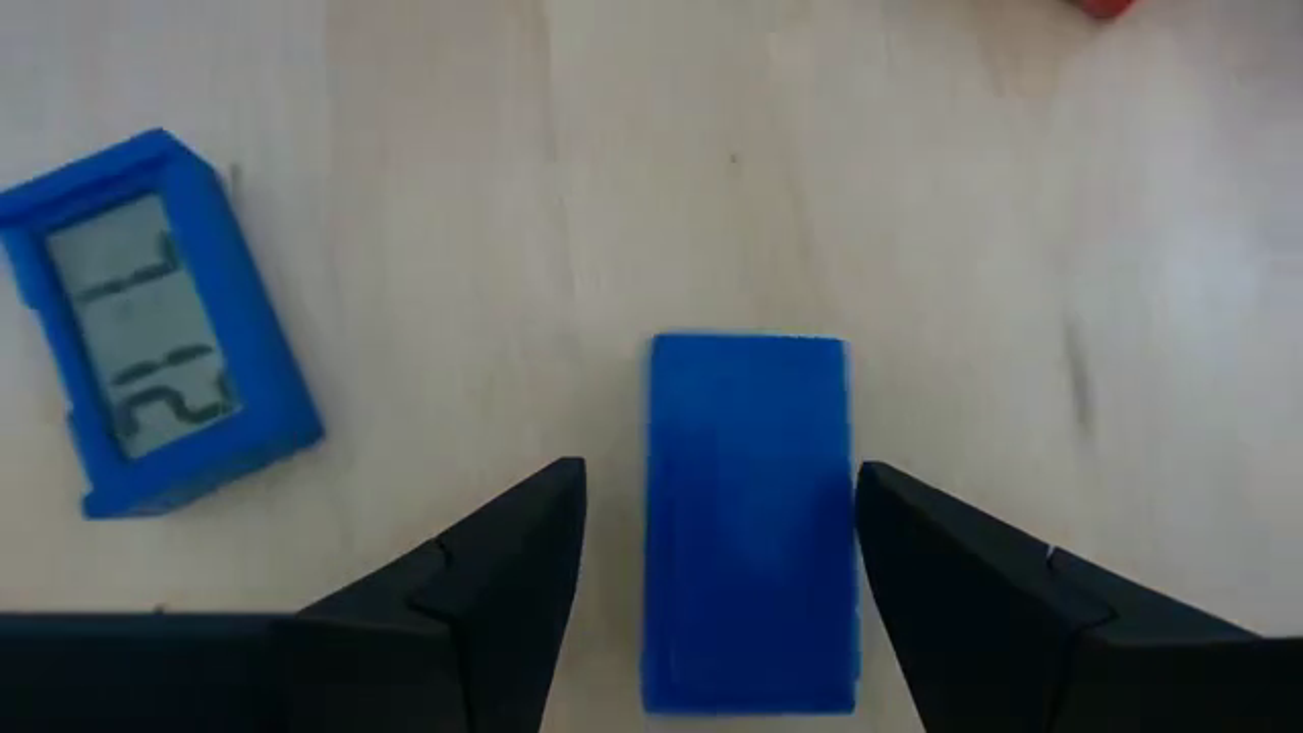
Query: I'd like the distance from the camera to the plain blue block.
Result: Close to 4 inches.
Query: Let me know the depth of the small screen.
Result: Its depth is about 5 inches.
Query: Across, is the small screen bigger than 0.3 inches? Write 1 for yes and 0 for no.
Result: 1
